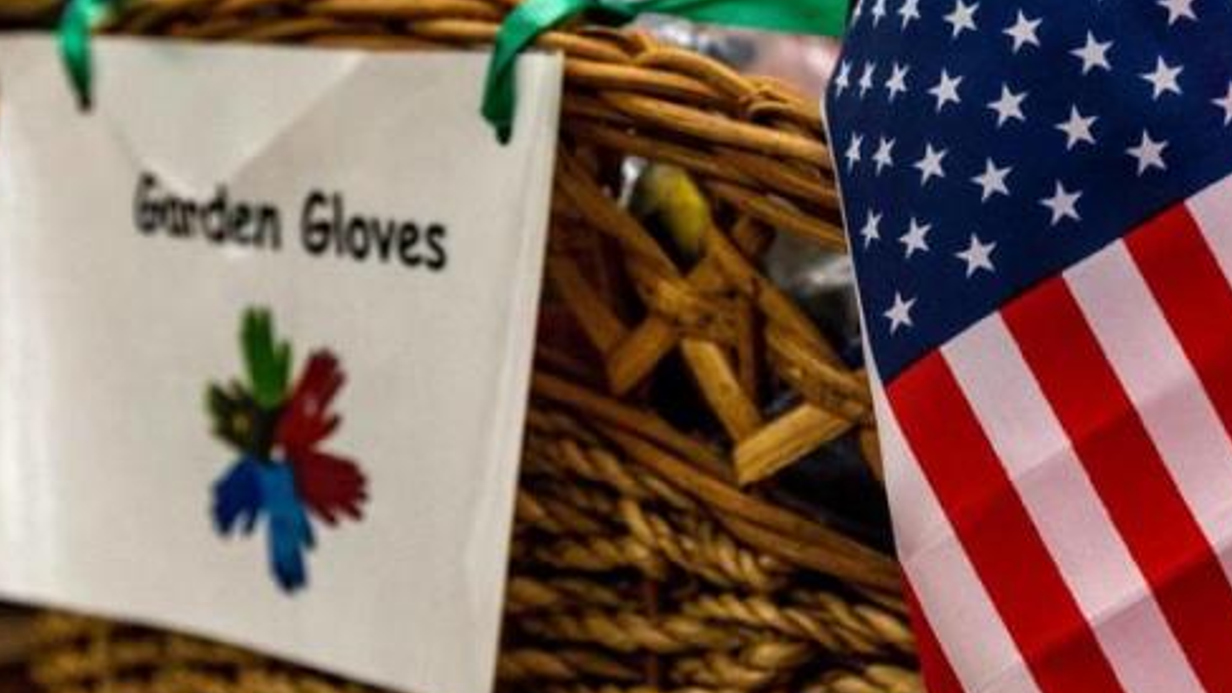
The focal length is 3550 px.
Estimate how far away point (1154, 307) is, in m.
1.072
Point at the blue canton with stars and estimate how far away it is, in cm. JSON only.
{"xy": [1030, 31], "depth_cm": 107.4}
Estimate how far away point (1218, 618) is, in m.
1.072
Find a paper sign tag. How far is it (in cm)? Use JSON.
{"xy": [254, 355], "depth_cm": 134.5}
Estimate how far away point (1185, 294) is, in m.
1.070
